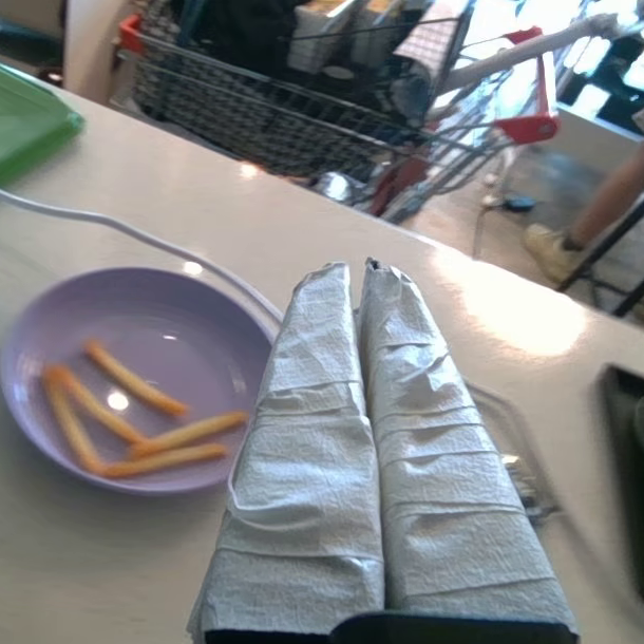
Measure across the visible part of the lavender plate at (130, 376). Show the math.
Actual size ≈ 16.2 cm
Edges: (11, 336), (232, 410)
Apparent size = √((232 - 11)² + (410 - 336)²) = 233 px
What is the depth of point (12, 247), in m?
0.559
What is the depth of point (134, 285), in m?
0.519
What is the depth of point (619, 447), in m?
0.590
